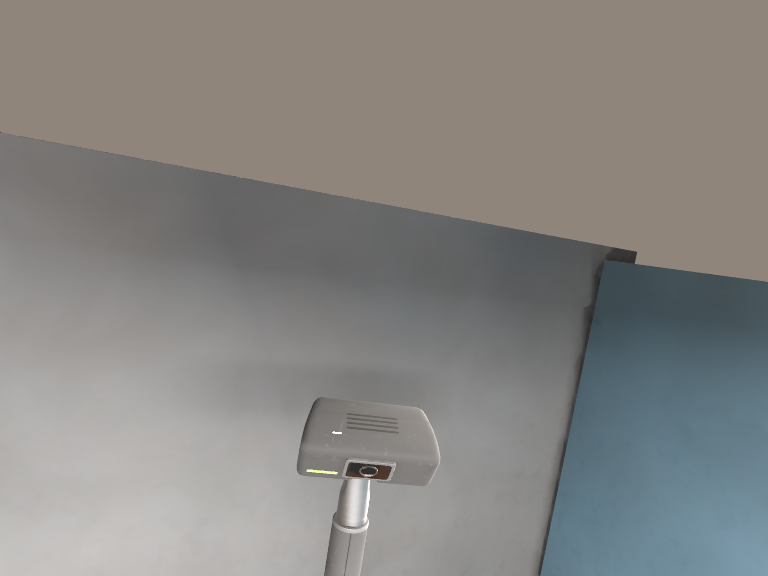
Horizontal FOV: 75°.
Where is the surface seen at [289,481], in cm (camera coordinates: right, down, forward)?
(-26.8, 54.8, 141.7)

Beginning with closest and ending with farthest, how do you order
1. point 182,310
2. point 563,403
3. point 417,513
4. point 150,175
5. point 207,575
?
point 150,175 → point 182,310 → point 207,575 → point 417,513 → point 563,403

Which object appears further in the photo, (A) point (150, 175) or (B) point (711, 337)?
(B) point (711, 337)

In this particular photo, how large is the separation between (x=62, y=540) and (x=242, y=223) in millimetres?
876

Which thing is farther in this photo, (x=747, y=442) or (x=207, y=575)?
(x=207, y=575)

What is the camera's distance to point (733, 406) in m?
1.298

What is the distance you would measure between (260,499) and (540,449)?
38.96 inches

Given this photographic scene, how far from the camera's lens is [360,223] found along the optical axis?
1.380 meters

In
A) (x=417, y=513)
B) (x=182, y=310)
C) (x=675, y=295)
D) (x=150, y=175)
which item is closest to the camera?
(x=150, y=175)

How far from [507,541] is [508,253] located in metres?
1.042

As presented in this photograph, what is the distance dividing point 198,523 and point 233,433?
0.843ft

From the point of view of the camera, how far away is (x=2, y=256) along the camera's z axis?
1066 mm

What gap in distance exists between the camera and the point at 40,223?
1083 millimetres

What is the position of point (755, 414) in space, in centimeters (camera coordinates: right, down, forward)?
(92.8, 31.6, 125.0)

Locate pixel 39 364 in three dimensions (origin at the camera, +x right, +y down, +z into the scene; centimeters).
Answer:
(-77.5, 17.2, 112.5)

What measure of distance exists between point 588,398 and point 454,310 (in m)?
0.599

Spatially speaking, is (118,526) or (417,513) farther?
(417,513)

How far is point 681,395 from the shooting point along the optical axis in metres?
1.425

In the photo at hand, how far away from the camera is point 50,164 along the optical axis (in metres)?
1.074

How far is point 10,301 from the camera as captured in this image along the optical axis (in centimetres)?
108.4

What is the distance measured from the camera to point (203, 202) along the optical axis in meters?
1.209

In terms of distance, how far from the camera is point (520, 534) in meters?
1.820

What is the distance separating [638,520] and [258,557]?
112.7cm
